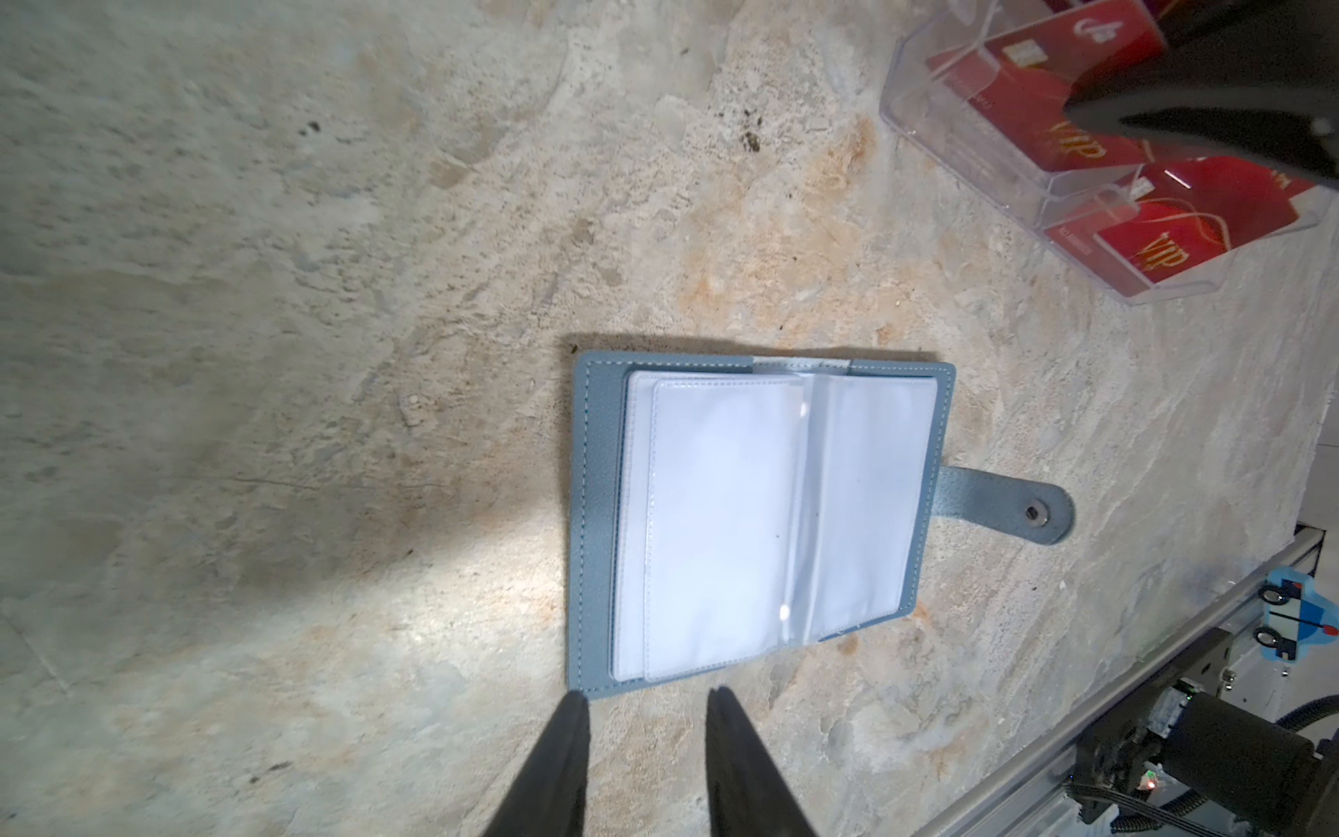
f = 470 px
Q: how wide would u say the strap is
Give it in m. A rough figure will do.
A: 0.02
Q: How far is the strap from where the picture was taken? Give it in m. A rough figure will do.
A: 0.18
